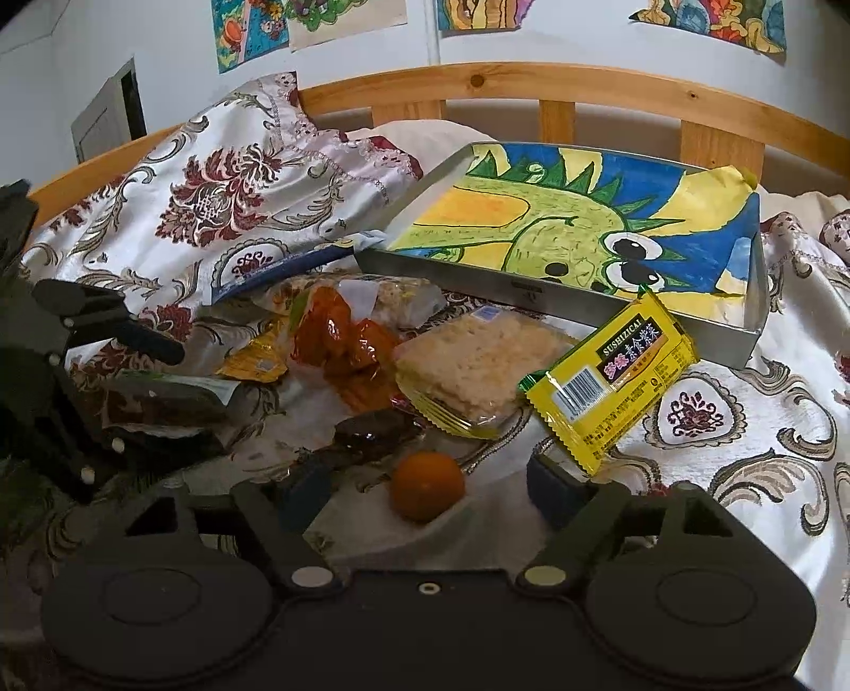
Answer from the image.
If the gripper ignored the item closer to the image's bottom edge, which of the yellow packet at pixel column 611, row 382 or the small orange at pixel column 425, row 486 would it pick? the yellow packet
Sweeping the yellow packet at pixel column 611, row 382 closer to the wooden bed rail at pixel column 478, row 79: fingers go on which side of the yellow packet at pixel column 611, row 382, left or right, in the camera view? right
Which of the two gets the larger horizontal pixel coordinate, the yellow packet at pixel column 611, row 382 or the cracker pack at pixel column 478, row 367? the yellow packet
